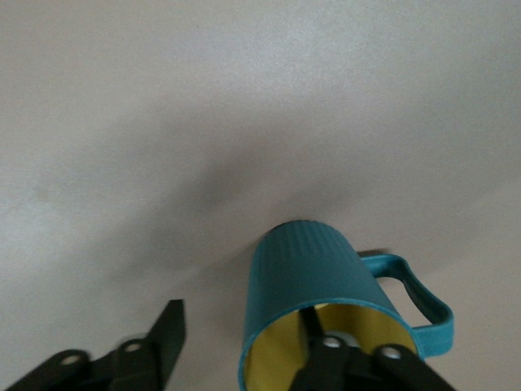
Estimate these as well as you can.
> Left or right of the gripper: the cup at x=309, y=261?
right
